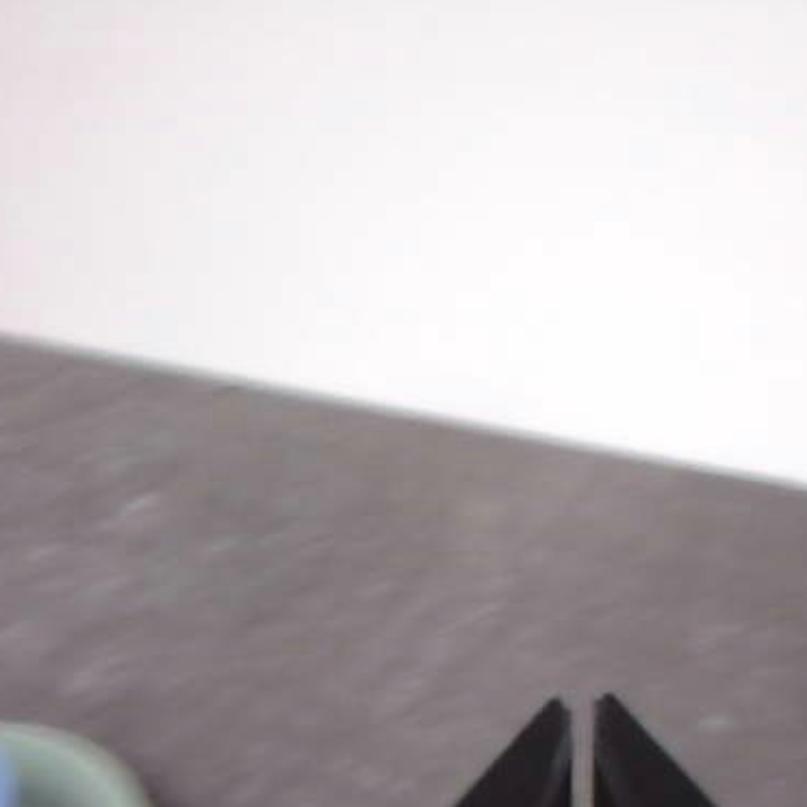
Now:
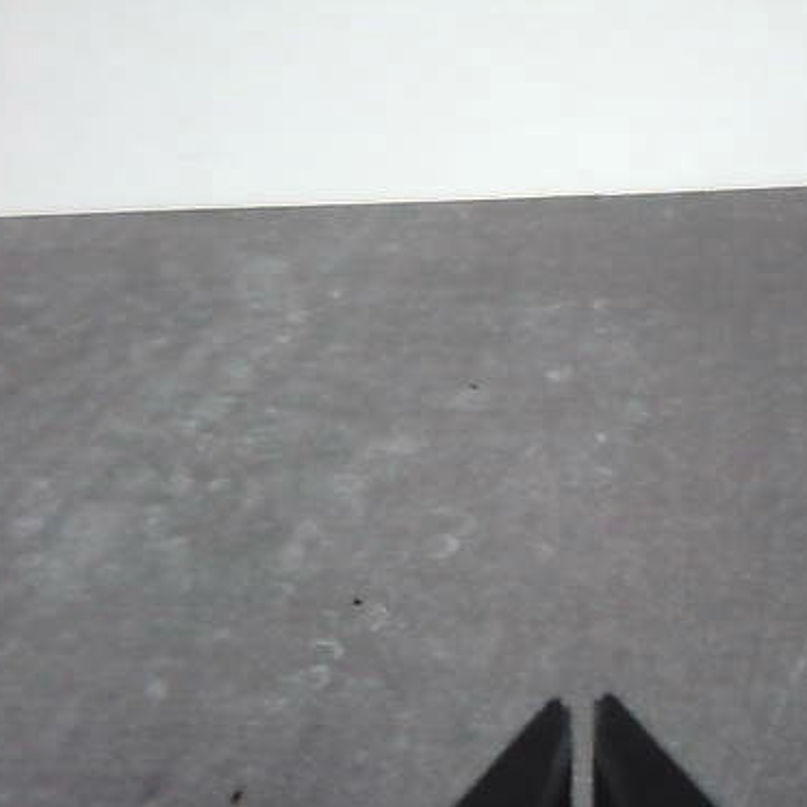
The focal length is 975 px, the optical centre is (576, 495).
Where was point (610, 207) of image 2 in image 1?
[804, 502]
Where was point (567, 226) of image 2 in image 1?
[760, 520]
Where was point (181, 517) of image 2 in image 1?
out of view
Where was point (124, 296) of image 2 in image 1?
[361, 518]
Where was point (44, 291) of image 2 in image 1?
[295, 495]
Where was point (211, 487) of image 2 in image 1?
[403, 787]
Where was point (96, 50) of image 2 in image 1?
[383, 279]
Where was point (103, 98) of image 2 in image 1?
[379, 316]
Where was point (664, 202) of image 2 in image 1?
out of view
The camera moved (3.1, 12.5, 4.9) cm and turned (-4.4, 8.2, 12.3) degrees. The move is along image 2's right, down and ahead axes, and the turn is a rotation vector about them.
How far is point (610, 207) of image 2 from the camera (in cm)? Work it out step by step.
In image 1: (804, 502)
Lens distortion: small
Without the rotation = (804, 502) rotated by (4.4, -8.2, -12.3) degrees = (651, 395)
Disparity in y = 395 - 207 = 188 px
Pixels from centre = 395 - 495 = -100 px
Depth = (focal length * move down - pixels from centre * move ahead) / disparity = (975 * 12.5 - (-100) * 4.9) / 188 = (12187.5 - (-490)) / 188 = 12677.5 / 188 = 67.4 cm
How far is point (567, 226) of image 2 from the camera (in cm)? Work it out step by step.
In image 1: (760, 520)
Lens distortion: small
Without the rotation = (760, 520) rotated by (4.4, -8.2, -12.3) degrees = (613, 421)
Disparity in y = 421 - 226 = 195 px
Pixels from centre = 421 - 495 = -74 px
Depth = (focal length * move down - pixels from centre * move ahead) / disparity = (975 * 12.5 - (-74) * 4.9) / 195 = (12187.5 - (-362.6)) / 195 = 12550.1 / 195 = 64.4 cm
